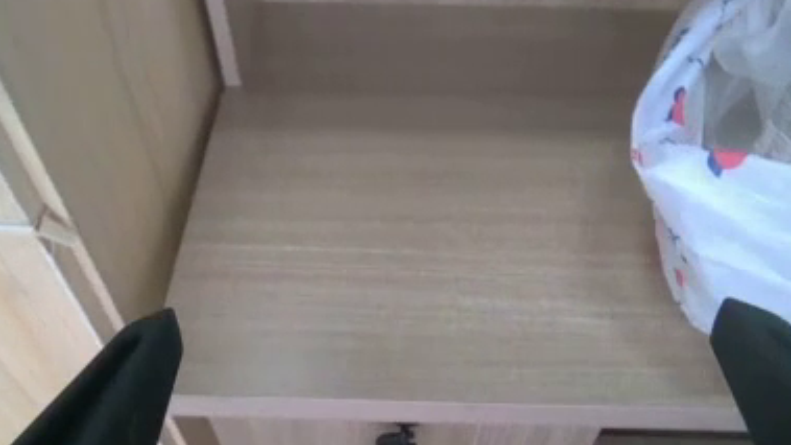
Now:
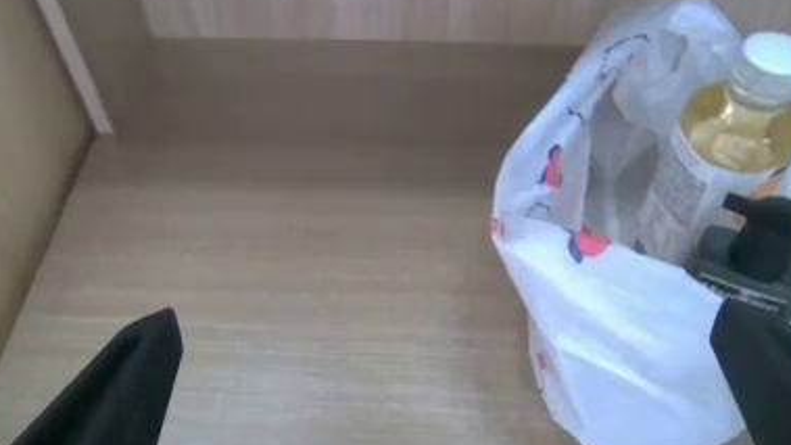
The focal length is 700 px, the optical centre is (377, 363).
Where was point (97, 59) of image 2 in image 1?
[233, 14]
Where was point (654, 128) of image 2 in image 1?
[753, 76]
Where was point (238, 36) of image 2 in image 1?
[344, 1]
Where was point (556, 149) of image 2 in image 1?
[680, 91]
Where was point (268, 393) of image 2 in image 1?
[426, 309]
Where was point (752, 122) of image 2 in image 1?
out of view
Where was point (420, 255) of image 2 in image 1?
[546, 191]
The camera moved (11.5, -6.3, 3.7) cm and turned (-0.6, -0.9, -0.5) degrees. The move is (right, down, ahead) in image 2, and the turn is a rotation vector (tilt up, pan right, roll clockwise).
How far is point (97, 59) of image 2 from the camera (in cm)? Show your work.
In image 1: (233, 14)
Lens distortion: small
With the camera's turn undone = (233, 14) rotated by (0.6, 0.9, 0.5) degrees = (247, 5)
Disparity in x = 247 − 97 = 150 px
Pixels from centre = 247 − 377 = -130 px
Depth = (focal length × move right − pixels from centre × move ahead) ÷ disparity = (700 × 11.5 − (-130) × 3.7) ÷ 150 = (8050 − (-481)) ÷ 150 = 8531 ÷ 150 = 56.9 cm
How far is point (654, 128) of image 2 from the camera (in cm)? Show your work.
In image 1: (753, 76)
Lens distortion: small
With the camera's turn undone = (753, 76) rotated by (0.6, 0.9, 0.5) degrees = (772, 68)
Disparity in x = 772 − 654 = 118 px
Pixels from centre = 772 − 377 = 395 px
Depth = (focal length × move right − pixels from centre × move ahead) ÷ disparity = (700 × 11.5 − 395 × 3.7) ÷ 118 = (8050 − 1461.5) ÷ 118 = 6588.5 ÷ 118 = 55.8 cm
